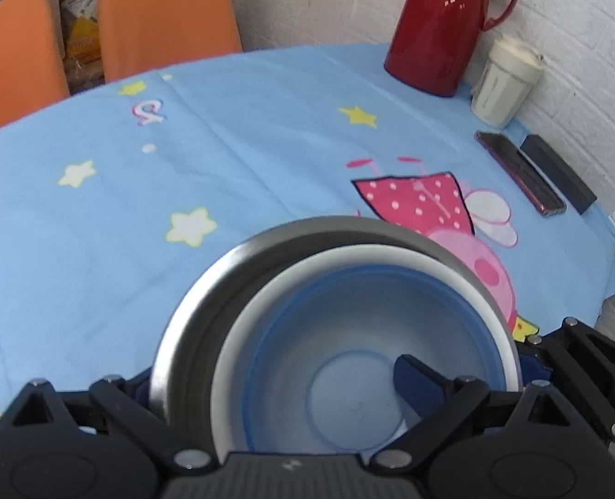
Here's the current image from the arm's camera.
Give an estimate of the distance between the spot at pixel (453, 354) and the red thermos at pixel (441, 30). A rough figure will do. Reply in plain English. Answer: My estimate is 0.50 metres.
Based on this photo, what's the distance between the phone at pixel (519, 177) and the spot at pixel (120, 166)? A rough figure will do. Reply in plain English. Answer: roughly 0.46 metres
Is the spot at pixel (494, 323) more than 0.2 metres from where the picture was taken? Answer yes or no. Answer: no
Need depth of the spot at pixel (114, 284) from the camera. A rough figure will do. Reply in plain English. Answer: Looks like 0.20 metres.
Report the depth value at the black box. A rough figure will do. Reply in plain English. Answer: Looks like 0.41 metres.
